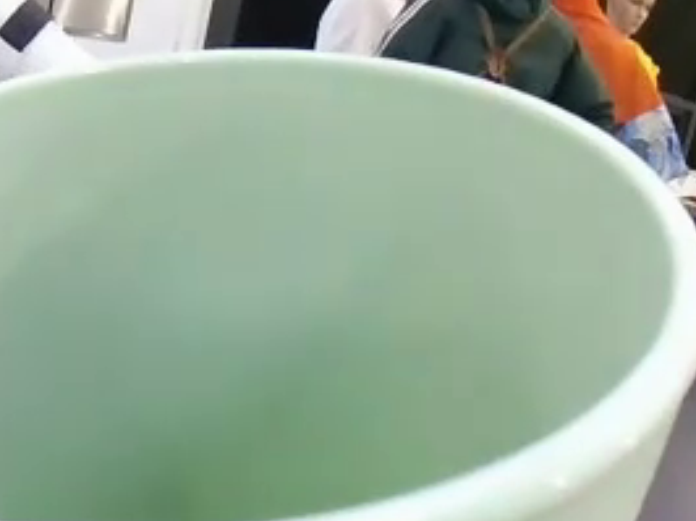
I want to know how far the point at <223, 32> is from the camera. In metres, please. 4.25
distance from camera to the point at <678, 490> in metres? 3.21
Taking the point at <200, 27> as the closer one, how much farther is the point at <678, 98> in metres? 1.32
